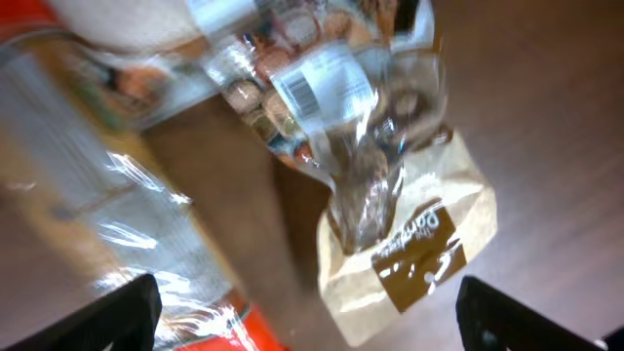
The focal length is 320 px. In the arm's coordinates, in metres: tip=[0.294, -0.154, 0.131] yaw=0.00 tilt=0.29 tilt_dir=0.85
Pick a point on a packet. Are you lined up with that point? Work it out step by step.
Packet: at (100, 205)
Spot straight below the gripper: (272, 183)
Error right in the image ≈ -0.094 m
Error up in the image ≈ 0.002 m
Image right, in the arm's axes = (cos(yaw), sin(yaw)) = (cos(0.00), sin(0.00)) = (1.000, 0.000)
Image up, in the arm's axes = (-sin(yaw), cos(yaw)) = (0.000, 1.000)
Move = error right * image right + error up * image up = -0.094 * (1.000, 0.000) + 0.002 * (0.000, 1.000) = (-0.094, 0.002) m
Goal = tip + move = (0.294, -0.154) + (-0.094, 0.002) = (0.200, -0.152) m
Distance to move = sqrt((-0.094)^2 + 0.002^2) = 0.094 m
Lined up (within 0.02 m)? 0.094 >= 0.02, so no
